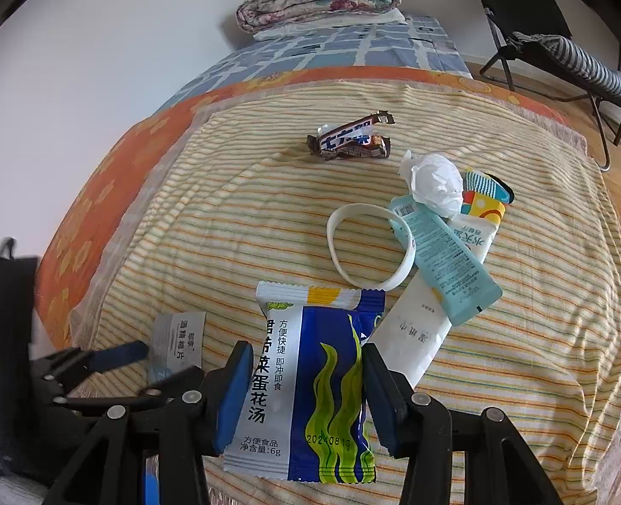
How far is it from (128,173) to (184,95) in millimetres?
476

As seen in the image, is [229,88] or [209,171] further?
[229,88]

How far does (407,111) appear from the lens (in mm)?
273

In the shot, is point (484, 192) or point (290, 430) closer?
point (290, 430)

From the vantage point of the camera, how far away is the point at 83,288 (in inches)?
11.33

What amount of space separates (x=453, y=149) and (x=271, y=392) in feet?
0.87

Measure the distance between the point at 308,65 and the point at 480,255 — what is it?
620mm

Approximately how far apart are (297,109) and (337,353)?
1.047 ft

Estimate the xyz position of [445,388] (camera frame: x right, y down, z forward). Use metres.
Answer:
(0.083, 0.080, 0.129)

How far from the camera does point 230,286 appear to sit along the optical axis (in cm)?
20.2

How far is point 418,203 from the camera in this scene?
18.3 cm

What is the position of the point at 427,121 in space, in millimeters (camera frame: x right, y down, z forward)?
(133, -153, 255)

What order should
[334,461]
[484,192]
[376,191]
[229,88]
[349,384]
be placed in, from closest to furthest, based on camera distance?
[334,461]
[349,384]
[484,192]
[376,191]
[229,88]

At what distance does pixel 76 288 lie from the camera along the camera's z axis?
0.978ft

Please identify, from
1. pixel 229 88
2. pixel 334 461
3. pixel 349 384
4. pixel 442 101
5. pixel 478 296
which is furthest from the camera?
pixel 229 88

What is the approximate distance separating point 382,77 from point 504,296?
0.40 meters

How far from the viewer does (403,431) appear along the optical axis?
0.202 feet

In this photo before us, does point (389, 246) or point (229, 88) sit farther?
point (229, 88)

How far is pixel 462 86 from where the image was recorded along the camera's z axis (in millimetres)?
328

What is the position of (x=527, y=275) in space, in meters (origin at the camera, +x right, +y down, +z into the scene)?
(0.166, 0.012, 0.150)

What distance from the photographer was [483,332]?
0.457ft

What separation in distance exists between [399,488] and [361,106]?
378 millimetres

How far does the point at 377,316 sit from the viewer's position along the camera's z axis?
0.12 m
